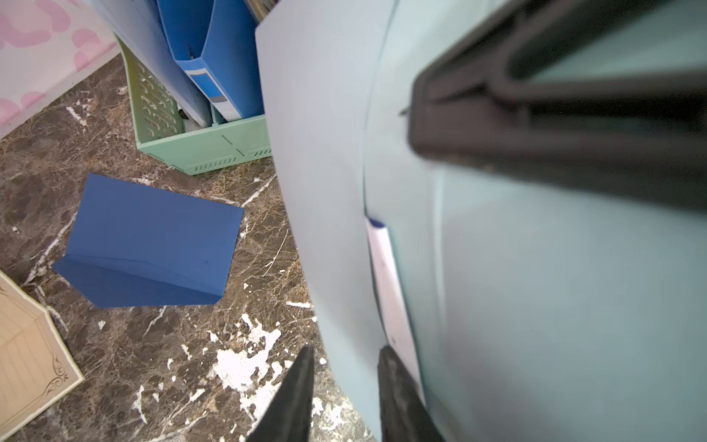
Query: Is point (257, 295) or point (205, 75) the nearer one?
Result: Point (205, 75).
Query: Distance of point (73, 232) from camera < 63 cm?
Result: Yes.
Query: what depth is point (63, 219) at
Give it in cm.
Result: Roughly 33 cm.
Query: How much is the distance from point (213, 278) to point (257, 295) in cm?
Result: Roughly 6 cm.
Query: Distance of point (213, 278) from the lens in cm?
Result: Roughly 32 cm.
Query: distance from point (104, 284) to point (73, 232) in cm?
Result: Roughly 9 cm.
